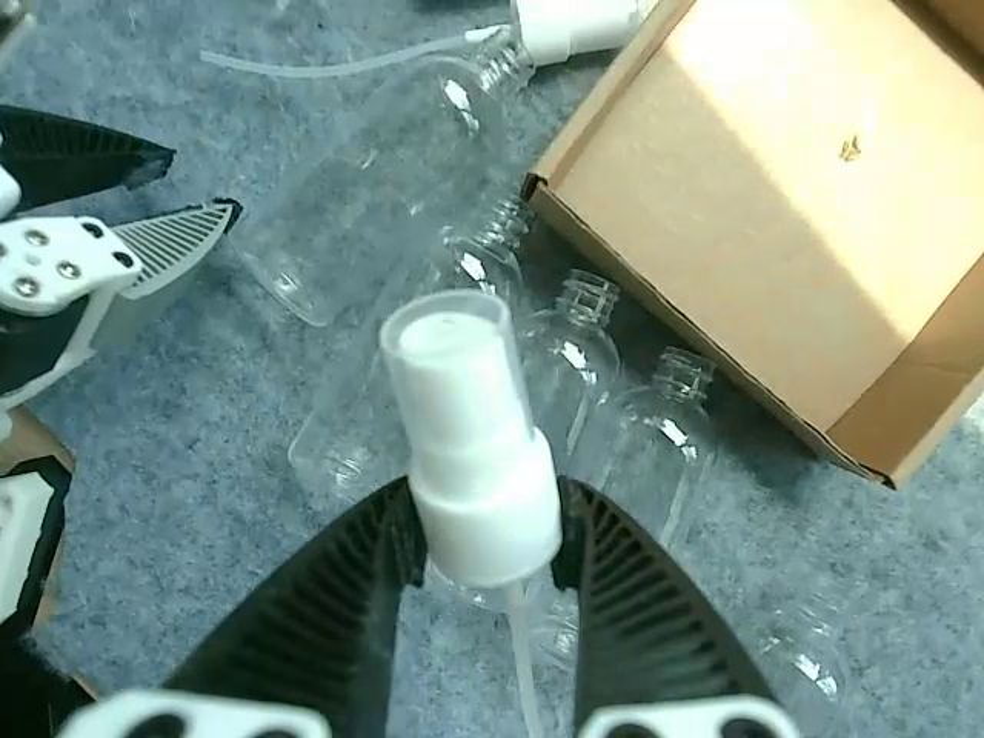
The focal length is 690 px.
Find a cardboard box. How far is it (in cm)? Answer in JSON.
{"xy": [771, 168], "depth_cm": 25.3}
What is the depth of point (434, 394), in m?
0.106
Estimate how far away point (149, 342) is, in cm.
24.5
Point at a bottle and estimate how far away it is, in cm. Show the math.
Location: (572, 365)
Edge pixels: (568, 274), (568, 457)
Size in pixels = 457 - 274 = 183 px
True size ≈ 6.7 cm
Distance = focal length × true size / size in pixels = 690 × 6.7 / 183 = 25.3 cm
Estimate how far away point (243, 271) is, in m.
0.246
